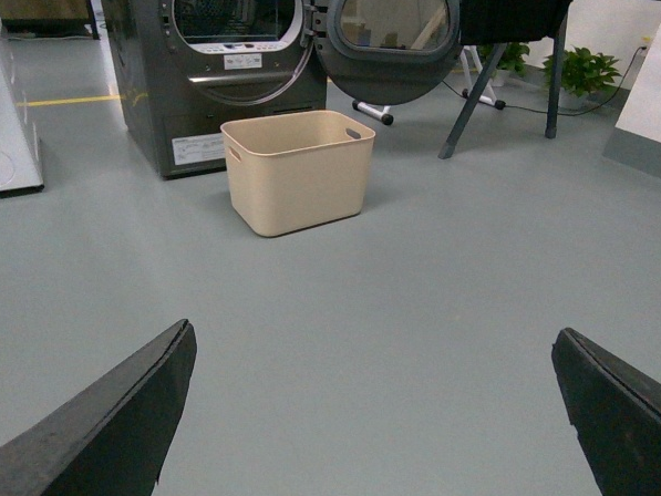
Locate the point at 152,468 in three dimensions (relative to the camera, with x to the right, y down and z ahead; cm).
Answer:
(-3.4, 4.2, 8.3)

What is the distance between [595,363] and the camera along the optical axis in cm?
8.6

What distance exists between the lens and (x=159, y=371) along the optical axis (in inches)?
3.24

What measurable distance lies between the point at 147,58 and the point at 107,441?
1.373 meters

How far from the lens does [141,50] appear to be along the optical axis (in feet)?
3.993

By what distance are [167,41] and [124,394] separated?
1.374 m

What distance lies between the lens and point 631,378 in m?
0.081

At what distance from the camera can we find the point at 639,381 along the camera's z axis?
8.0 cm

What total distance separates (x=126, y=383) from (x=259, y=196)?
1.071 m

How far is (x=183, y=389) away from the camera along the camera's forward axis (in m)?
0.095

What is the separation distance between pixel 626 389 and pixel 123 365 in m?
0.091

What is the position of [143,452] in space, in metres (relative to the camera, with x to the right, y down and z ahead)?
(-0.034, 0.037, 0.079)

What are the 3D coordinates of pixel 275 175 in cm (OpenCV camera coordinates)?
(-13.8, -18.0, 110.5)

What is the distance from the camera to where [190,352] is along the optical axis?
3.91 inches

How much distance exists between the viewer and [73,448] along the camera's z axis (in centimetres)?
6.2

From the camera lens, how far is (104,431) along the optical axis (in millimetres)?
67

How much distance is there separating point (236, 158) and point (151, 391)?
1.124 metres
